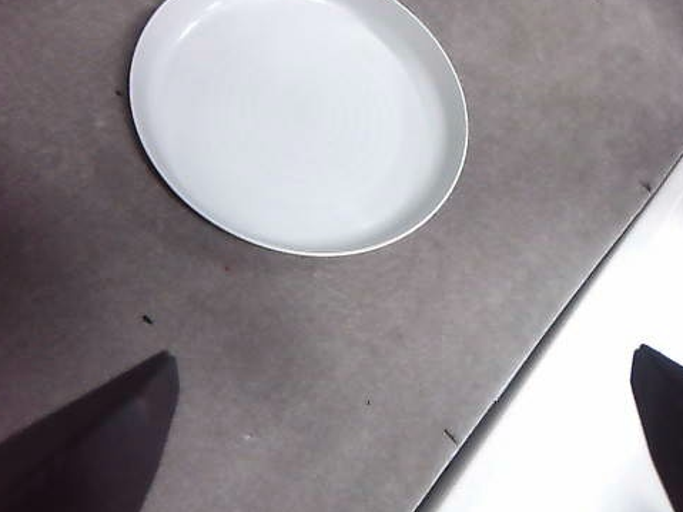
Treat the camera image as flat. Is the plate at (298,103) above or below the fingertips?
above
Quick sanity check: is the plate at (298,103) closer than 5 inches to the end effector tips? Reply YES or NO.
NO
